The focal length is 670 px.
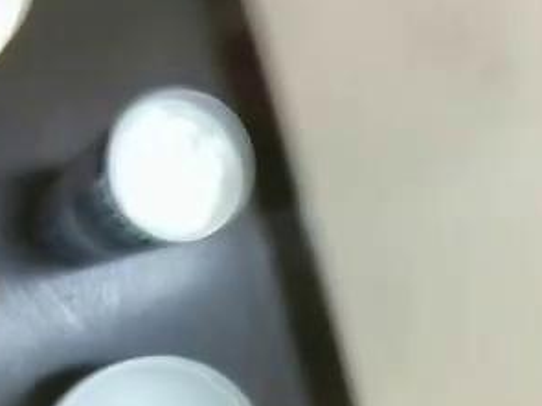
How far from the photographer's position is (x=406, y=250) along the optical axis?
473mm

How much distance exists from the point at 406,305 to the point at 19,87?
30.0 centimetres

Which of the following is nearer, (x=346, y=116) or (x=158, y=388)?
(x=158, y=388)

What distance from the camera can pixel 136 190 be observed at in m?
0.232

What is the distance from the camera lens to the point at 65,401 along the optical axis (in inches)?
11.80

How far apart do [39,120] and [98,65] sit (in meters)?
0.045

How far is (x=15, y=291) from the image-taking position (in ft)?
0.985

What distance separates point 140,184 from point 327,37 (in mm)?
254

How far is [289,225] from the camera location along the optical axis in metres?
0.385

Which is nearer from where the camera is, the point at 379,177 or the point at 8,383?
the point at 8,383

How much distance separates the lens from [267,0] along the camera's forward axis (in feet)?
1.368

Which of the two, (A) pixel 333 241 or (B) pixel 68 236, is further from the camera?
(A) pixel 333 241

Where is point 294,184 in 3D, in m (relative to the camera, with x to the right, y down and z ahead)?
(0.014, -0.011, 0.395)

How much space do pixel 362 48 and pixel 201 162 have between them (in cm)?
26.0

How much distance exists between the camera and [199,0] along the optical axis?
37.7 centimetres

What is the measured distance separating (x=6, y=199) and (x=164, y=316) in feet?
0.341

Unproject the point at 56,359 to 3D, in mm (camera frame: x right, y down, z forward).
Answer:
(-105, 75, 308)

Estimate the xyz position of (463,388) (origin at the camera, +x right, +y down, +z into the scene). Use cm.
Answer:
(15.4, 14.4, 50.0)

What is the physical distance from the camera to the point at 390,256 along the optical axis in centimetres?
46.1

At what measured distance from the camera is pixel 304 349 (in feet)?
1.282

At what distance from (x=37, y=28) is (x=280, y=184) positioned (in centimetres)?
16.2
